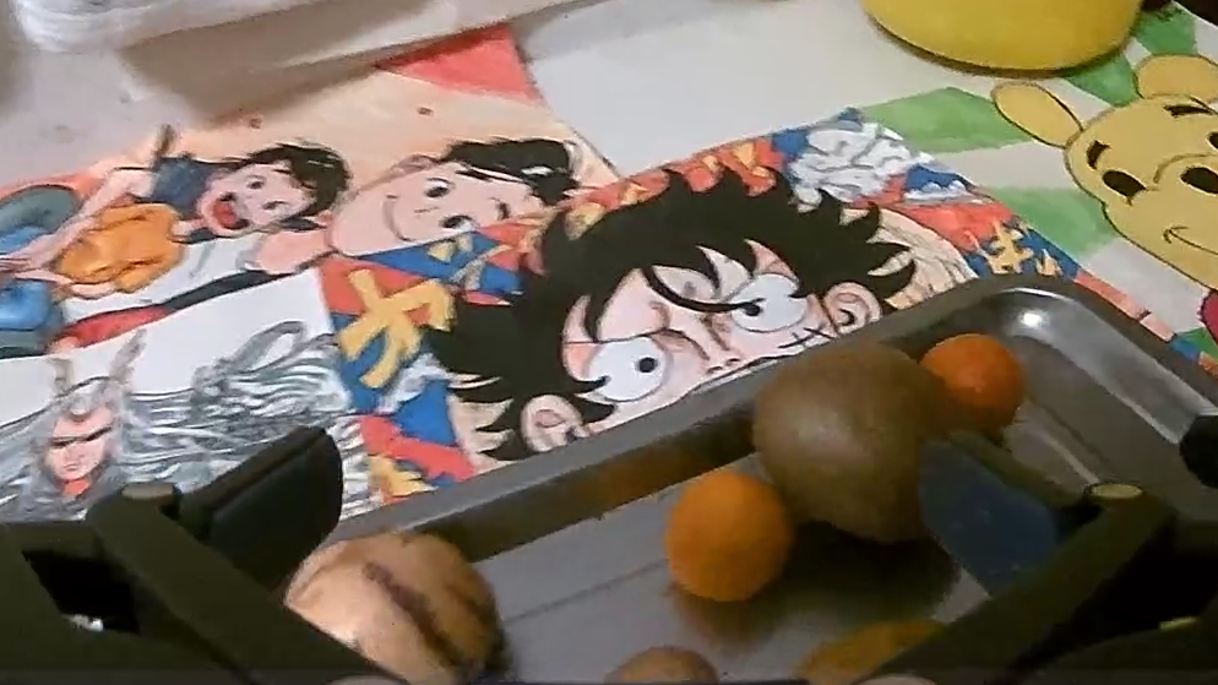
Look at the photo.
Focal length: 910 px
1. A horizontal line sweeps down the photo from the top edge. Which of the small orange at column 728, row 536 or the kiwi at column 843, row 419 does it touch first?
The kiwi.
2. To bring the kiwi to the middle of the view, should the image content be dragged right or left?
Left.
